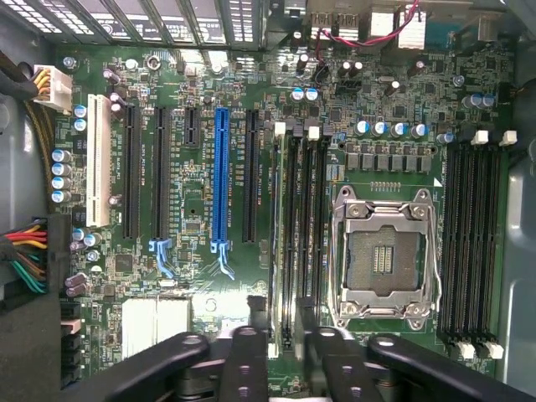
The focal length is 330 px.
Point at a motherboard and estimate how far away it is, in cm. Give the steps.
Position in the image: (233, 180)
Opposite edges: (72, 223), (504, 211)
Size in the image = √((504 - 72)² + (223 - 211)²) = 432 px
Real size ≈ 30.7 cm
Distance from the camera = focal length · real size / size in the image = 330 · 30.7 / 432 = 23.5 cm
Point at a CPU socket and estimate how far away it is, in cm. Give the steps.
Position in the image: (382, 276)
Opposite edges: (383, 317), (387, 201)
Size in the image = √((387 - 383)² + (317 - 201)²) = 116 px
Real size ≈ 8.3 cm
Distance from the camera = focal length · real size / size in the image = 330 · 8.3 / 116 = 23.6 cm
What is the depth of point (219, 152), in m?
0.223
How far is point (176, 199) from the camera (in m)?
0.231
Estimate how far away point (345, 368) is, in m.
0.085
